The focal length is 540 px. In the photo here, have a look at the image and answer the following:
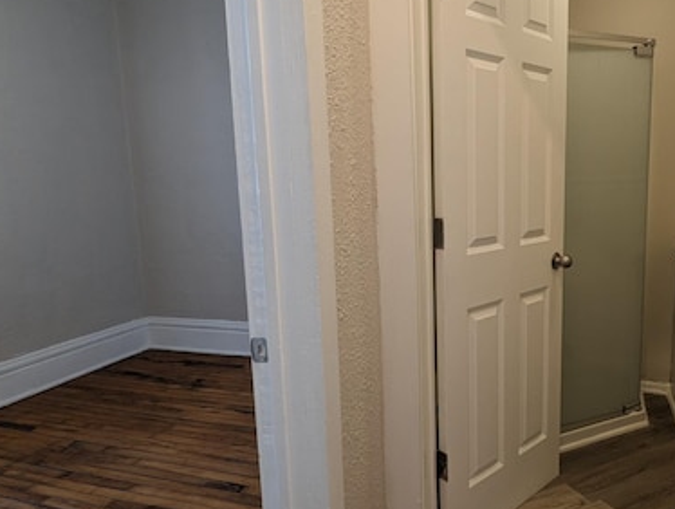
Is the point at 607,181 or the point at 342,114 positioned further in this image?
the point at 607,181

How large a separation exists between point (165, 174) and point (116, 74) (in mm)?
711

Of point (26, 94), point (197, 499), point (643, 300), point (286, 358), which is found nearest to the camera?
point (286, 358)

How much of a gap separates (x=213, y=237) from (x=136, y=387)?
1.03 metres

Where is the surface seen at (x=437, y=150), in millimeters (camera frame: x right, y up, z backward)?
(283, 287, -1477)

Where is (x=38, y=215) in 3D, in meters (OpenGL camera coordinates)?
(-1.69, 0.22, -3.37)

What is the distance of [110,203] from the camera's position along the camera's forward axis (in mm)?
3783

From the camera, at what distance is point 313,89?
3.59ft

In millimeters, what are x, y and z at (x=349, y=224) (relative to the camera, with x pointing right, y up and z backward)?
(34, 69, -1278)

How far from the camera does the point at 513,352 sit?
1.78 m

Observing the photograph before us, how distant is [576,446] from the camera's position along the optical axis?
2293 millimetres

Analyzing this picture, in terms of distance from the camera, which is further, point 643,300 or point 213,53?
point 213,53

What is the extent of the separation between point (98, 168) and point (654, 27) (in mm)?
3406

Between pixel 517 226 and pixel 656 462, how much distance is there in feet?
4.20

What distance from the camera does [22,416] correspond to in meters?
3.06

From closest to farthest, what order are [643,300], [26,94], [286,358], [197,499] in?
1. [286,358]
2. [197,499]
3. [643,300]
4. [26,94]

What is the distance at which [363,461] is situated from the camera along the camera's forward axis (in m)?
1.37

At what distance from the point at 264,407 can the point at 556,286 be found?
4.08 feet

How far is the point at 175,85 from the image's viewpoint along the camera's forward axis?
367 cm

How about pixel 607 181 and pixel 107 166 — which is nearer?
pixel 607 181

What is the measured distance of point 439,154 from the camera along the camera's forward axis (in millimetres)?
1478

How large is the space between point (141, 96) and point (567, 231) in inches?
114

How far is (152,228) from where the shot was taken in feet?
12.9
